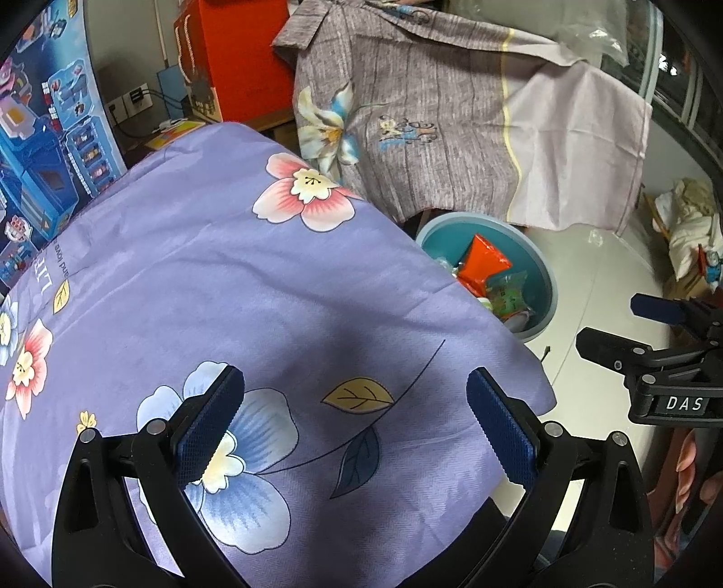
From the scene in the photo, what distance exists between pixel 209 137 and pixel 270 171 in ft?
0.648

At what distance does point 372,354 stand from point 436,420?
0.244 ft

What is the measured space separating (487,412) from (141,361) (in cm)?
29.1

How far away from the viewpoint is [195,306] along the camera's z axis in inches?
9.83

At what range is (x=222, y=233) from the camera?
0.994ft

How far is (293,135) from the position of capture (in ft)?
1.794

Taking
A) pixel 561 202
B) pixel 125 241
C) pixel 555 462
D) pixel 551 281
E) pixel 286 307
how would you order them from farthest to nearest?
pixel 561 202 > pixel 551 281 > pixel 125 241 > pixel 286 307 > pixel 555 462

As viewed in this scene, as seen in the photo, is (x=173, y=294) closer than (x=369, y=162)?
Yes

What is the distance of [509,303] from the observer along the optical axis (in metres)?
0.390

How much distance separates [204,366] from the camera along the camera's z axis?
214 millimetres

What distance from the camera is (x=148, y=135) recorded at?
0.564 meters

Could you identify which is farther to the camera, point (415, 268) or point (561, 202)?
point (561, 202)

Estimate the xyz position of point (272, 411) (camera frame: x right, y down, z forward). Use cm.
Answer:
(-6.1, 9.0, 19.2)

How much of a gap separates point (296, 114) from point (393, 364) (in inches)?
21.67

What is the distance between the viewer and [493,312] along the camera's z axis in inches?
15.85

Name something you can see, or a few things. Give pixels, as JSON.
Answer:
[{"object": "red box", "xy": [235, 64]}]

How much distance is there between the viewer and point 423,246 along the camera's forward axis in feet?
1.322

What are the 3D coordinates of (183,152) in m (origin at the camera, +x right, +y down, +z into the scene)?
(-0.302, -0.252, 0.379)
